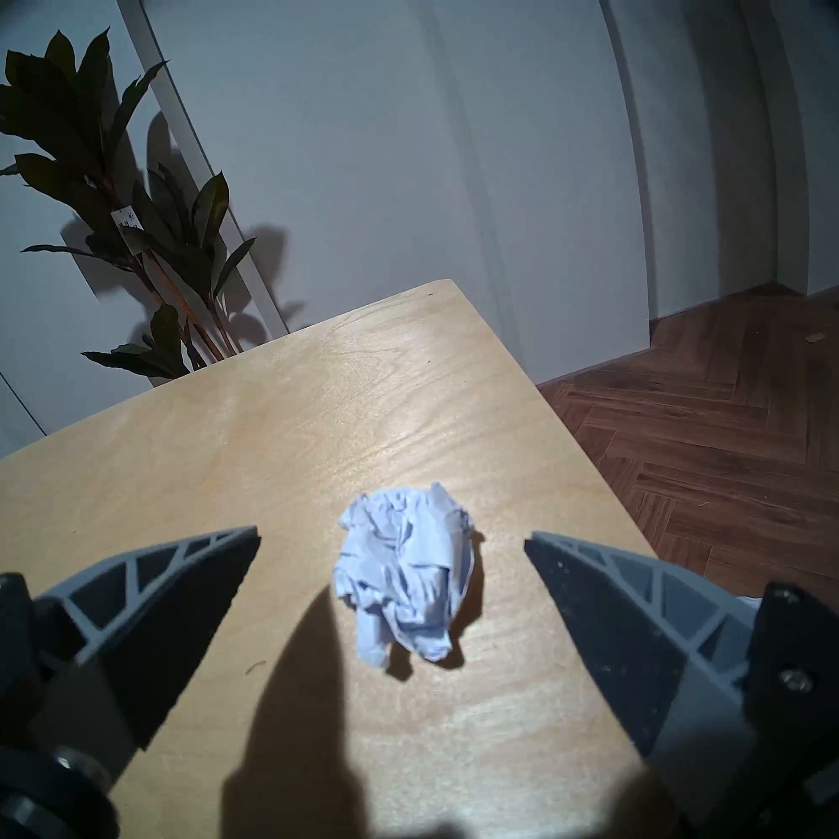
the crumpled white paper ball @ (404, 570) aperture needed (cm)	4
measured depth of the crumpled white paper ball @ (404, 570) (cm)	11
